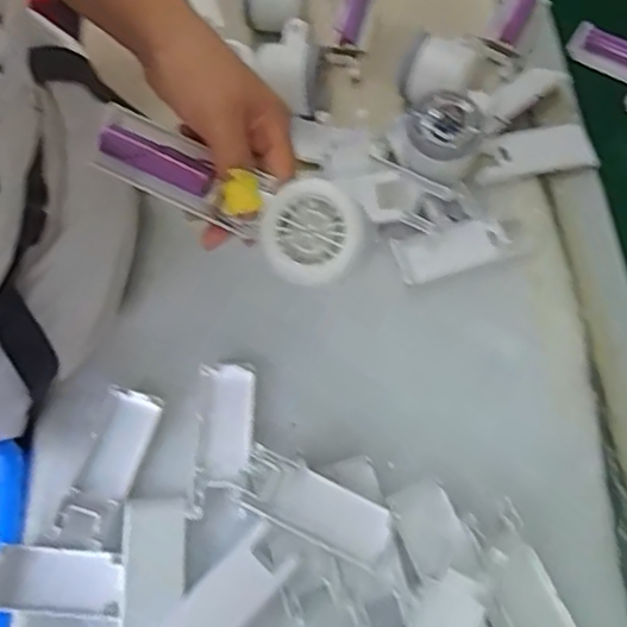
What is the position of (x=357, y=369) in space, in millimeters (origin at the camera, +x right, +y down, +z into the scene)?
(34, 40, 507)

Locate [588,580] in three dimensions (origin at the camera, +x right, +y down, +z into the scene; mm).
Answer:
(174, 166, 436)

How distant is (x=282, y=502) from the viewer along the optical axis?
1.526 ft

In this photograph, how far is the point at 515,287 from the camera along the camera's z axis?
510 millimetres

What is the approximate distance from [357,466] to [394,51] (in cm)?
37.9

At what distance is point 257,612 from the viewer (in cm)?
44.7

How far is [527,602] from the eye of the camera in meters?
0.431

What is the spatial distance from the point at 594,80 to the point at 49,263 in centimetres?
49.4

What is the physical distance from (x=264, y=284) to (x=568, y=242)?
239 mm

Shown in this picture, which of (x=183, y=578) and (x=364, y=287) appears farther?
(x=364, y=287)

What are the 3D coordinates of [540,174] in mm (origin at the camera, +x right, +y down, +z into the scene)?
(186, -114, 543)

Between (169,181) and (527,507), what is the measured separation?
0.307m

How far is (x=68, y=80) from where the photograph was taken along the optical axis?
423mm

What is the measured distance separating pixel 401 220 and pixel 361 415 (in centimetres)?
15.4

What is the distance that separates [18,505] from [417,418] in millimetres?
278

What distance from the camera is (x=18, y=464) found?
50.2 cm

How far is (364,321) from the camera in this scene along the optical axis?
1.693 ft

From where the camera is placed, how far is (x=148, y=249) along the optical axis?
545mm

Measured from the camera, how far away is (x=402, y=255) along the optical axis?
537 mm

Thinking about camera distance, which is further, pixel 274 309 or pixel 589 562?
pixel 274 309

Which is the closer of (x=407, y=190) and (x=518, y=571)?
(x=518, y=571)
